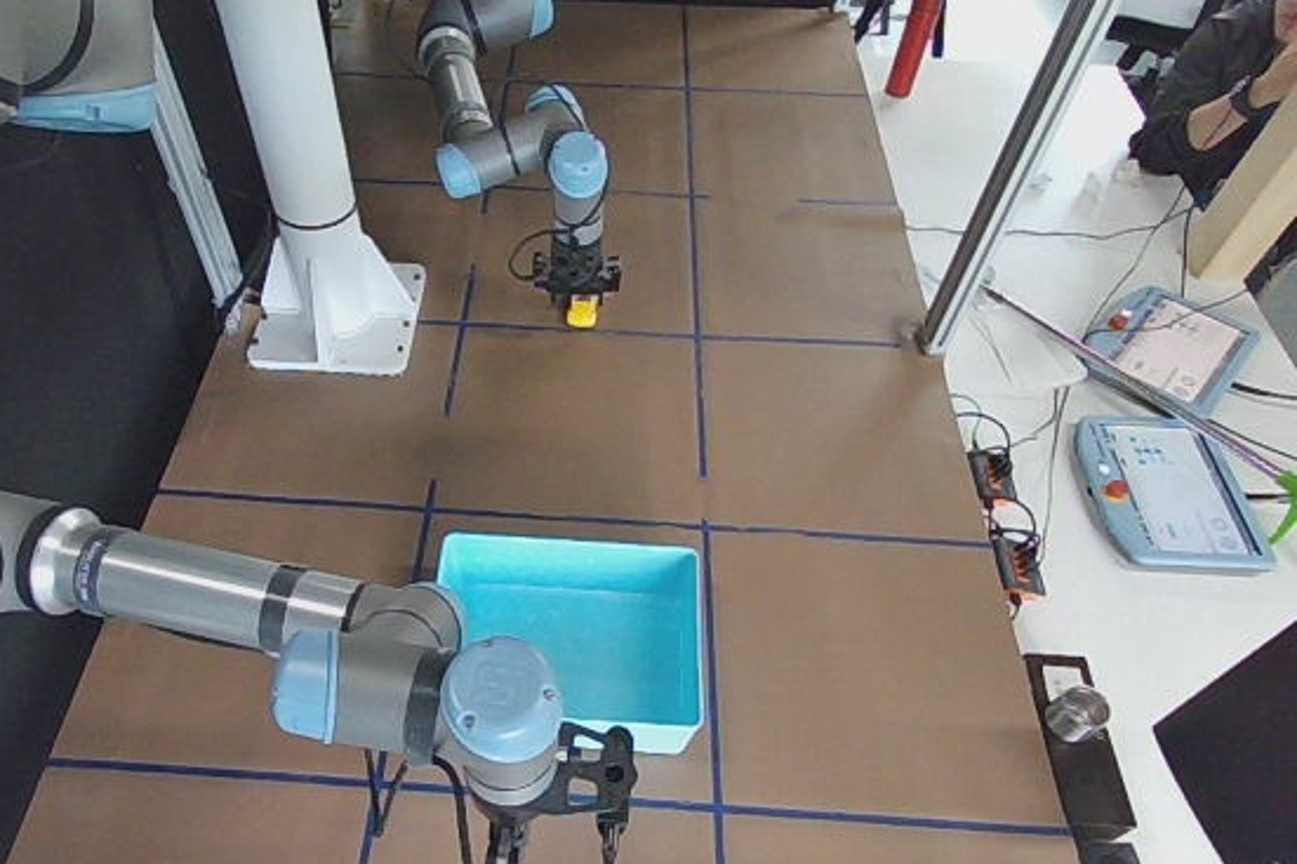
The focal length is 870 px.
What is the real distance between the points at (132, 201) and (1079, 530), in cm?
154.3
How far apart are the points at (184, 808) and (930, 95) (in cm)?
224.6
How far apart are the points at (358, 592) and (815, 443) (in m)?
0.86
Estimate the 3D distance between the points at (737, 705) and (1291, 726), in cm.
53.4
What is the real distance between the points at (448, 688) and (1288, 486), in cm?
144.2
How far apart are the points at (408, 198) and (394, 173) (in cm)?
8.9
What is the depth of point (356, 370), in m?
1.41
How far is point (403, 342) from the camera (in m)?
1.44
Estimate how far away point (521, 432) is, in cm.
134.0
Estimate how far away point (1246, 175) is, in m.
1.61
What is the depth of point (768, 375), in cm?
141.7
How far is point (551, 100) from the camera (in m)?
1.24
